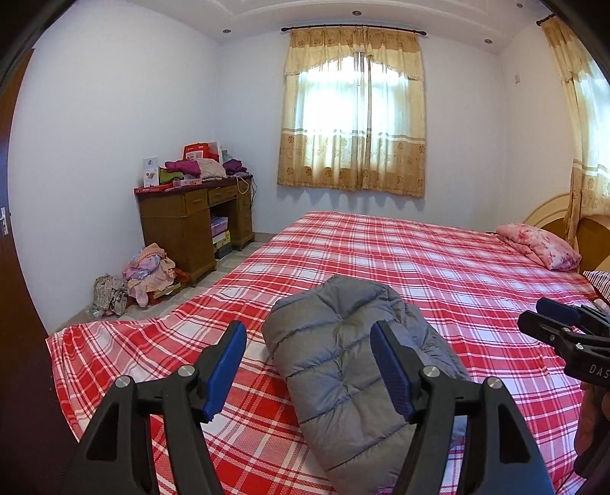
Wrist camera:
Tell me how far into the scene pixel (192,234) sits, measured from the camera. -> 1.59 m
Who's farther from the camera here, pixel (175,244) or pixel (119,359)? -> pixel (175,244)
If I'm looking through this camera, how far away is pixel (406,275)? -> 0.69 m
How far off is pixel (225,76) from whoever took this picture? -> 1.98 m
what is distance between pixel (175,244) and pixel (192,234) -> 0.16 m
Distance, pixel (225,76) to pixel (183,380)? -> 3.07 m
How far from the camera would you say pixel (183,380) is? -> 0.07 m
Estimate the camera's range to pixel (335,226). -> 1.20 m
